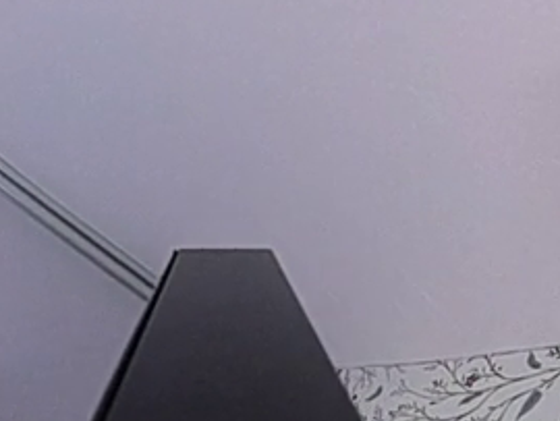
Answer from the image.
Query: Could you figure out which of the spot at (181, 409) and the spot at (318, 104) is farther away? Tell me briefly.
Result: Probably the spot at (318, 104).
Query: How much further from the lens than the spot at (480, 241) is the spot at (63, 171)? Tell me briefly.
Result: Just about 0.280 m.
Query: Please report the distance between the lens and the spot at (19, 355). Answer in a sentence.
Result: That's 0.862 m.
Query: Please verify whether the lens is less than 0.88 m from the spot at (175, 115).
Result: Yes.
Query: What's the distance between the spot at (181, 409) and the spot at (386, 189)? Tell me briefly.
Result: 0.475 m
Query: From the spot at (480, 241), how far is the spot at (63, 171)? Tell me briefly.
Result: Estimated: 0.502 m.
